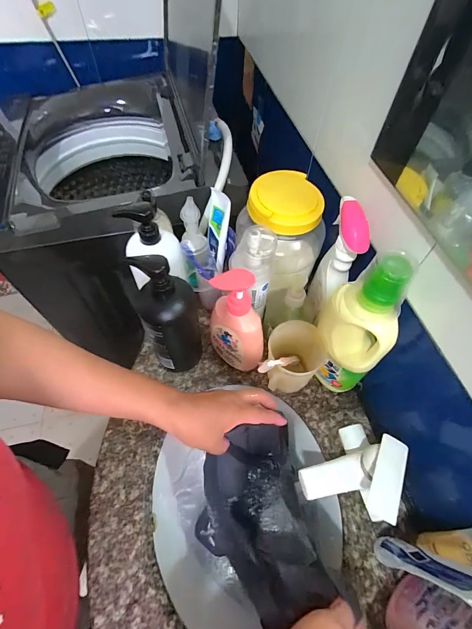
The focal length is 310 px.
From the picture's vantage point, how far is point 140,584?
1.293 feet

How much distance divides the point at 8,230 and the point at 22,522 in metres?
0.53

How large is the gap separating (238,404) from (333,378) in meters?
0.20

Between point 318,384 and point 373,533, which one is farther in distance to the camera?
point 318,384

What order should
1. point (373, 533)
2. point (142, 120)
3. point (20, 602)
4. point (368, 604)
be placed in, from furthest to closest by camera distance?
point (142, 120) → point (373, 533) → point (368, 604) → point (20, 602)

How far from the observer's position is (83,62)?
83.7 cm

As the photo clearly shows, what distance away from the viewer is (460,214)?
478 mm

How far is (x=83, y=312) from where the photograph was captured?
28.66 inches

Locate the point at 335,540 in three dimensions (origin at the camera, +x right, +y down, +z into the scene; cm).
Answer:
(15.5, 35.1, 47.5)

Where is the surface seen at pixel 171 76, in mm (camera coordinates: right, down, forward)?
(-182, -678, 868)

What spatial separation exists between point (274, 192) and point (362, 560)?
55.8 centimetres

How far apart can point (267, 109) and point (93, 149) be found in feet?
1.73

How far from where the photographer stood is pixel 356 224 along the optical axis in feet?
1.47

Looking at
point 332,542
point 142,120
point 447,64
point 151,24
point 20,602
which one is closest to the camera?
point 20,602

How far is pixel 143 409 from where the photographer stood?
35.1 cm

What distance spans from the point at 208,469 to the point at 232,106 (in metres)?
1.02

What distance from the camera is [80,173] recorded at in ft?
3.29

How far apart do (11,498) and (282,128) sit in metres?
0.85

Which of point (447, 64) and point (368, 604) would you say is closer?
point (447, 64)

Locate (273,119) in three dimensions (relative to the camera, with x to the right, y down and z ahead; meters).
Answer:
(0.094, -0.484, 0.756)

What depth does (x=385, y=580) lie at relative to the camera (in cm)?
40.8

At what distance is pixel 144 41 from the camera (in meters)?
0.83

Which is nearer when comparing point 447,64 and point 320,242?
point 447,64
